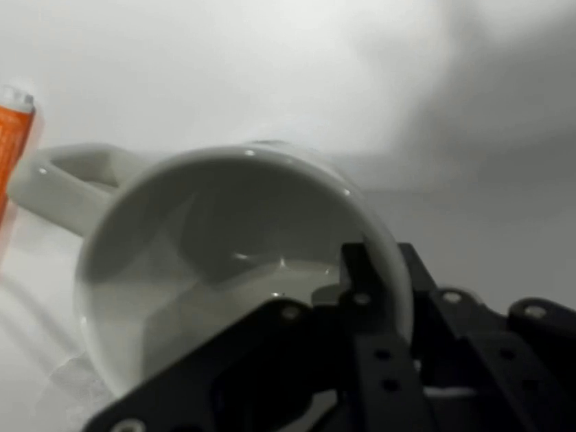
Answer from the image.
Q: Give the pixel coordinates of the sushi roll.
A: No sushi roll in view.
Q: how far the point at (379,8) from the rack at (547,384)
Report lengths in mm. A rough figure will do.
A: Not in frame.
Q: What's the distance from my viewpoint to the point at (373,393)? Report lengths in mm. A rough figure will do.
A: 86 millimetres.
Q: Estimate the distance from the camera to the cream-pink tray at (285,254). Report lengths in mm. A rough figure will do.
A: Not in frame.
